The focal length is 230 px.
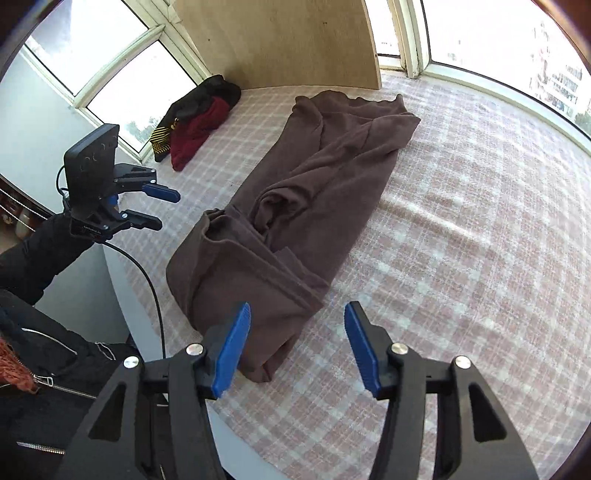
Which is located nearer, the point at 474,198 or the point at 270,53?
the point at 474,198

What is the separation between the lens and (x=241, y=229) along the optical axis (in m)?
0.252

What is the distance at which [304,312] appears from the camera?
0.213 m

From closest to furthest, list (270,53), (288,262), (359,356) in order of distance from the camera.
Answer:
1. (359,356)
2. (288,262)
3. (270,53)

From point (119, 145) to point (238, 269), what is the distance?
2.422 feet

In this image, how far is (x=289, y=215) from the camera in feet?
0.834

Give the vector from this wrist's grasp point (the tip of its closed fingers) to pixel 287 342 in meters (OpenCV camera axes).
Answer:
(-0.009, 0.061, 0.088)

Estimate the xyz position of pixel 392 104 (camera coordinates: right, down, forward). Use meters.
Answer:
(0.154, -0.227, 0.284)

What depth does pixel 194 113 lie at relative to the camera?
1.451 feet

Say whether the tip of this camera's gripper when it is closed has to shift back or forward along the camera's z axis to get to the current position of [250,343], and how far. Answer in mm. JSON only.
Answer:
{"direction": "forward", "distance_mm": 79}

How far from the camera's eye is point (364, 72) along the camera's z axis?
0.317 meters

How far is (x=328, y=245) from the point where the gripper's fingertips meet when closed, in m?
0.113

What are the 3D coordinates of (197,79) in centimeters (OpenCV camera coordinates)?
(-33.1, -56.9, 56.4)

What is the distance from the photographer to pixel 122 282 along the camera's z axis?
1.194 feet

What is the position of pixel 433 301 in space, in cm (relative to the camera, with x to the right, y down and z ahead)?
(13.4, 5.2, 18.6)

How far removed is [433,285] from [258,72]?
601 millimetres

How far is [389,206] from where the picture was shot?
0.239 metres

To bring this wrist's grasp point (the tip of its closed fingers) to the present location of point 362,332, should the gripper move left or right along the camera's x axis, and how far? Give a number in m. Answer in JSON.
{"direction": "right", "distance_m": 0.026}

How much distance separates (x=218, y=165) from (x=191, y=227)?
12.8cm

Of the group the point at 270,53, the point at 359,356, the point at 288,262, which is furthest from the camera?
the point at 270,53

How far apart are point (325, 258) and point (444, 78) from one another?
1.489 feet

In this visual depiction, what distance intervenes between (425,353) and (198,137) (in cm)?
56.9

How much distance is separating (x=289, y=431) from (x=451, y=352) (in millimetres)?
180

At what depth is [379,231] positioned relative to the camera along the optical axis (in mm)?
233

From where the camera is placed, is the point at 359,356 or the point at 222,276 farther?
the point at 222,276

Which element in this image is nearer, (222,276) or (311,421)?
(311,421)

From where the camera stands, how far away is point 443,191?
22.1 centimetres
